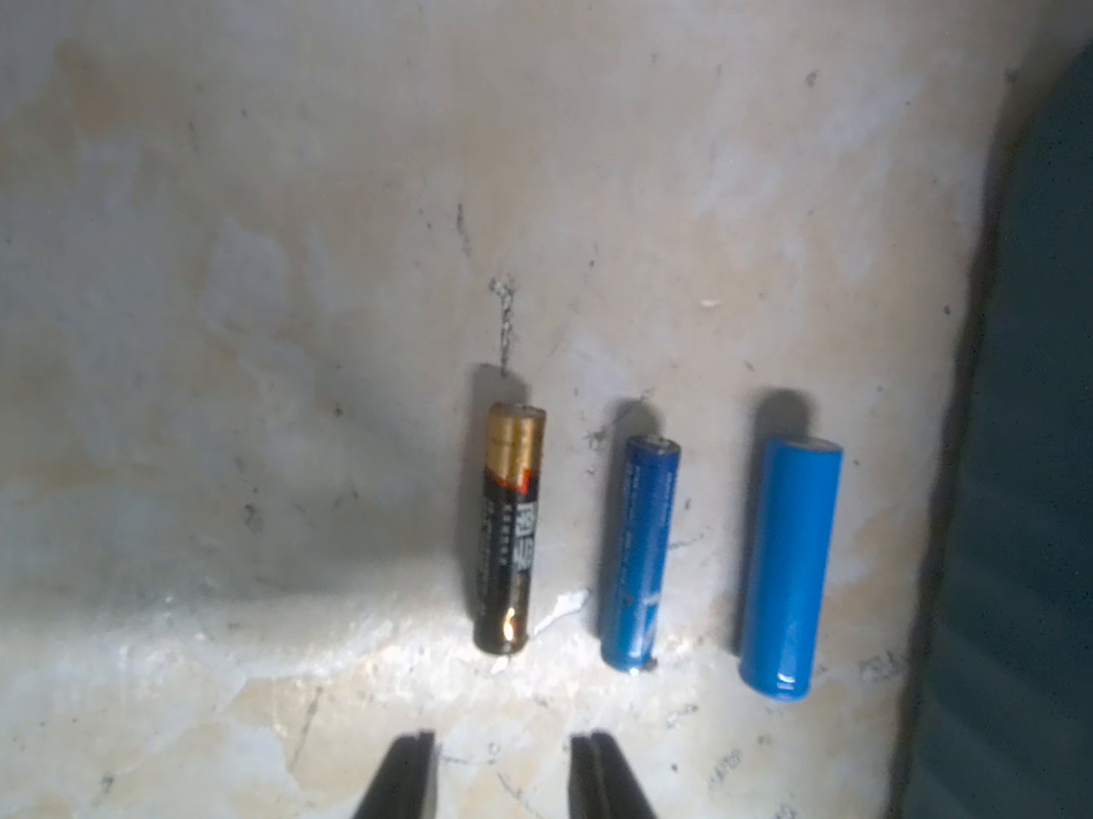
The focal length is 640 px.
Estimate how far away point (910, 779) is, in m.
0.15
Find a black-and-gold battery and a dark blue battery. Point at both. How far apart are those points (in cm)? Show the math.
Black-and-gold battery: pixel (510, 532), depth ≈ 11.4 cm
Dark blue battery: pixel (639, 557), depth ≈ 12.0 cm
Difference in the image plane ≈ 2.5 cm
Depth difference = 12.0 - 11.4 = 0.6 cm
Distance = √(difference in the image plane² + depth difference²) = √(2.5² + 0.6²) = 2.6 cm
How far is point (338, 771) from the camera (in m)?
0.12
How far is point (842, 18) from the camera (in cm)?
11.9
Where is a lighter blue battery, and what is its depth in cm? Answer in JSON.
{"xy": [789, 564], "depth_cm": 12.4}
